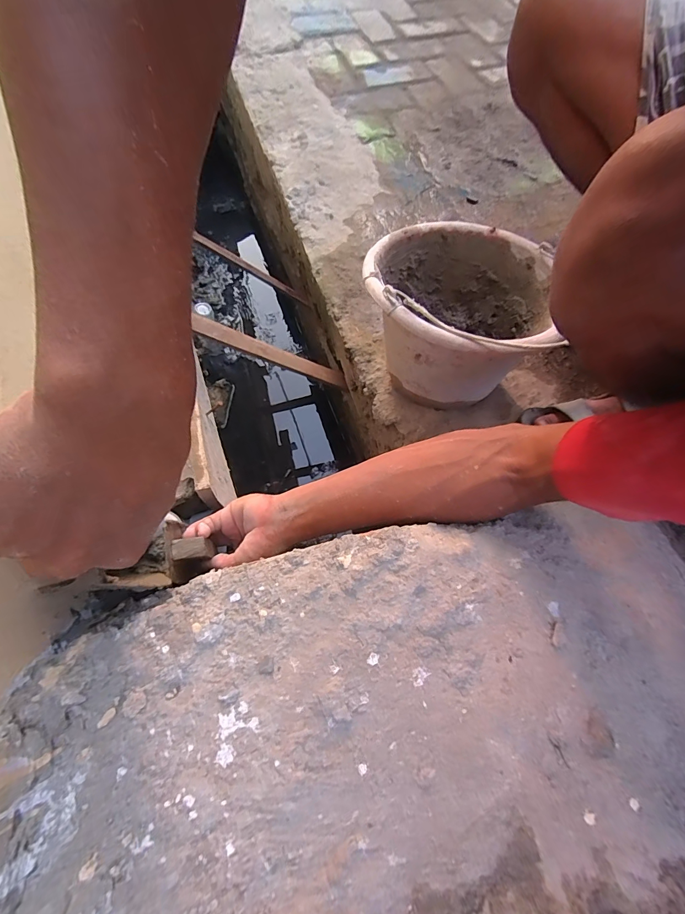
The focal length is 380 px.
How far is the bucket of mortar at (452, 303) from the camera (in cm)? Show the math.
Endpoints: (362, 275), (551, 275)
True span ≈ 24.8 cm
Span in pixels = 551 - 362 = 189 px
Distance from the camera = focal length · true span / span in pixels = 380 · 24.8 / 189 = 49.9 cm
